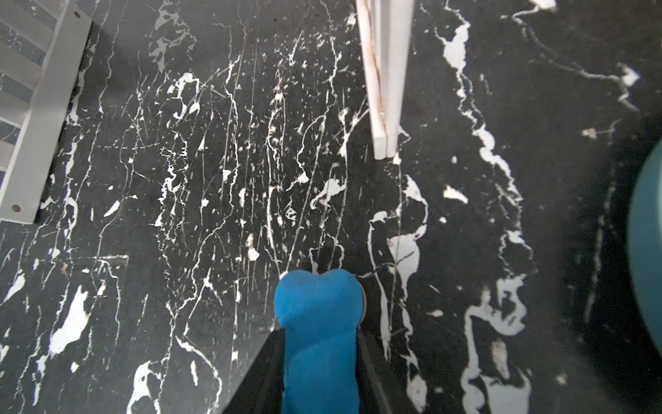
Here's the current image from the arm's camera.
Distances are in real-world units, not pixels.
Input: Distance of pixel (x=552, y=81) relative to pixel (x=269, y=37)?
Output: 17.1 centimetres
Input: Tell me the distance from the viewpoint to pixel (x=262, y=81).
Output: 16.1 centimetres
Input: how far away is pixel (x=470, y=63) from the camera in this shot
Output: 12.3 centimetres
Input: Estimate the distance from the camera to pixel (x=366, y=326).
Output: 10.7 centimetres
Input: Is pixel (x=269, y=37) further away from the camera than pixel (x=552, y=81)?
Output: yep
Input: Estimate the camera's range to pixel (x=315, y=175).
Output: 13.2 centimetres
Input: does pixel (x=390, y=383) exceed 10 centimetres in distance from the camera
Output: nope
